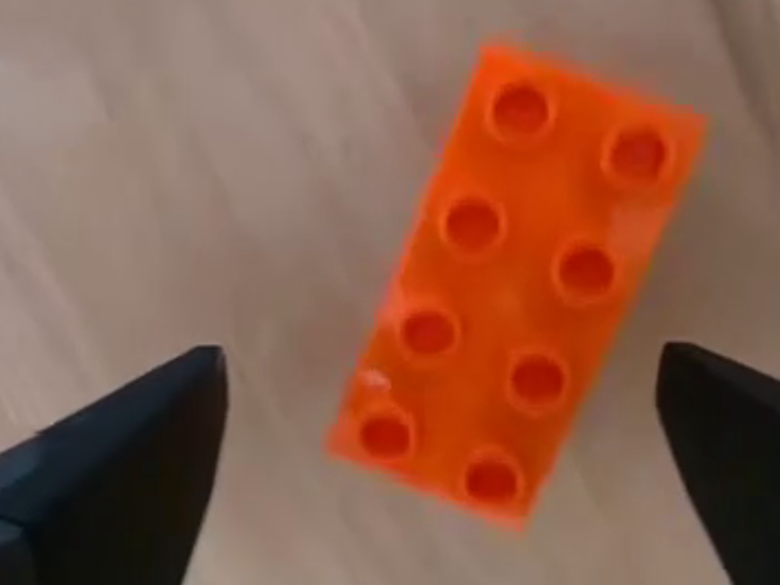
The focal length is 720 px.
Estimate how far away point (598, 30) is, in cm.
11.2
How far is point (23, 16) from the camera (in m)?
0.127
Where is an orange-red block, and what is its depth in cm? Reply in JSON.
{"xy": [567, 159], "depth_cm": 9.5}
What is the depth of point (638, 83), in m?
0.112
